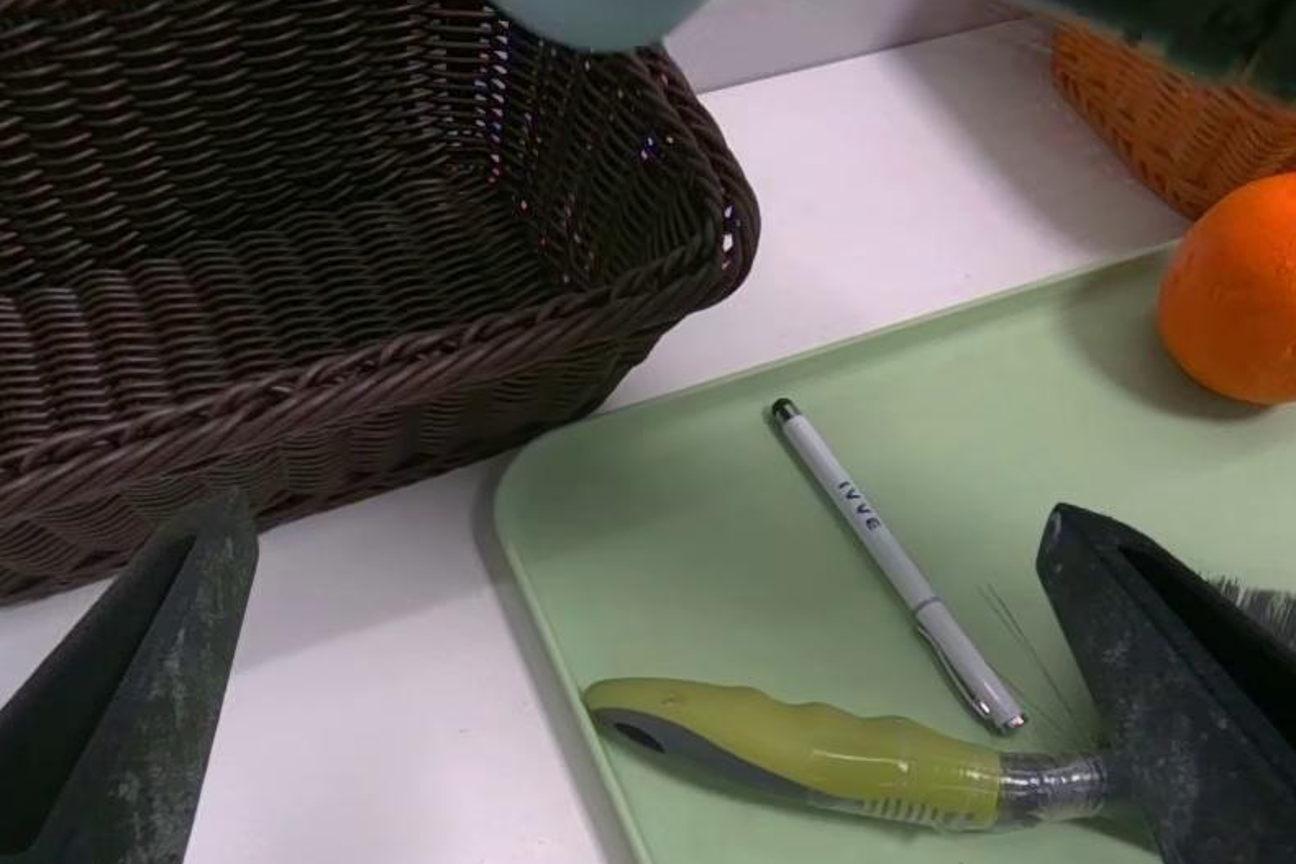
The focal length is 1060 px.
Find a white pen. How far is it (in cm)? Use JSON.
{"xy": [893, 559], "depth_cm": 34.7}
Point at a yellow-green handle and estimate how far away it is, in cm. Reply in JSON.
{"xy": [829, 756], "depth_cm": 29.2}
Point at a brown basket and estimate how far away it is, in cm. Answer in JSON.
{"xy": [5, 379], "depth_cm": 37.7}
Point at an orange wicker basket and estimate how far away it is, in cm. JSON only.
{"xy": [1186, 122], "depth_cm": 41.2}
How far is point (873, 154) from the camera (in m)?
0.464
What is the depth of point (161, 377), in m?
0.378
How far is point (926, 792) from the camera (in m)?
0.287
